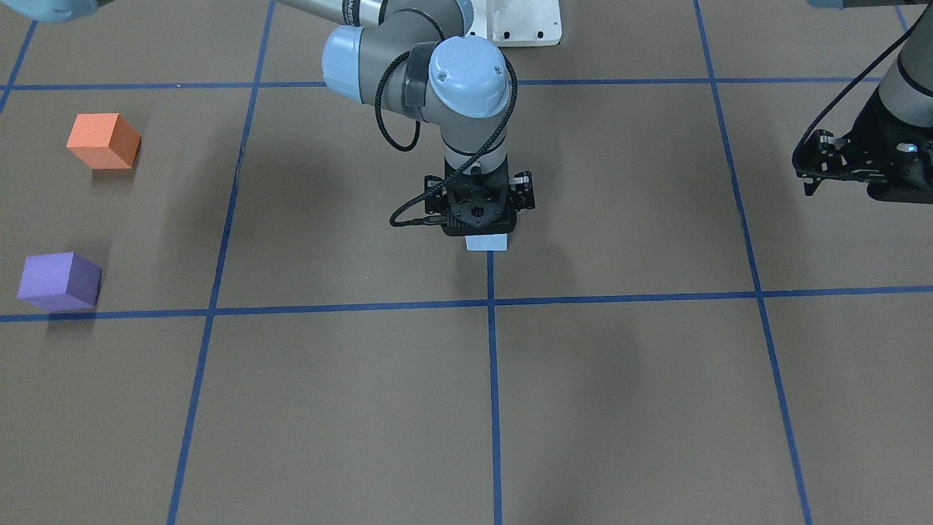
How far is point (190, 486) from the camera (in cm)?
72.2
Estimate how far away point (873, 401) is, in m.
0.802
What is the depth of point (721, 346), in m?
0.822
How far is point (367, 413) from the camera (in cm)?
76.4
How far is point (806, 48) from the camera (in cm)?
106.7
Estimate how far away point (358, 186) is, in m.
0.901
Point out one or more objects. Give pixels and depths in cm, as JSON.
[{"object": "purple foam block", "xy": [65, 280], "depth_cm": 76.0}, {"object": "orange foam block", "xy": [102, 140], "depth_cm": 84.3}]
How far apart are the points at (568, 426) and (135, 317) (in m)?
0.622
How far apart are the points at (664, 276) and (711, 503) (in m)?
0.312
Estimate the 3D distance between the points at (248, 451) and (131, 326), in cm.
25.2
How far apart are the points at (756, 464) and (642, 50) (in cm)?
70.9
